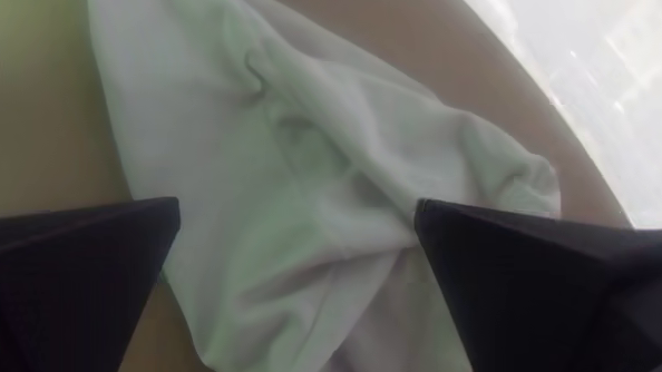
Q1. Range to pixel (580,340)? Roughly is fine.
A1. around 2 inches

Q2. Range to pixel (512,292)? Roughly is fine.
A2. around 3 inches

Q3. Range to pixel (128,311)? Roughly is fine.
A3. around 3 inches

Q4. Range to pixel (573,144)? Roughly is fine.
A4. around 13 inches

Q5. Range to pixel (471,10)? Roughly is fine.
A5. around 14 inches

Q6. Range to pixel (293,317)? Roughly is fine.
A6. around 9 inches

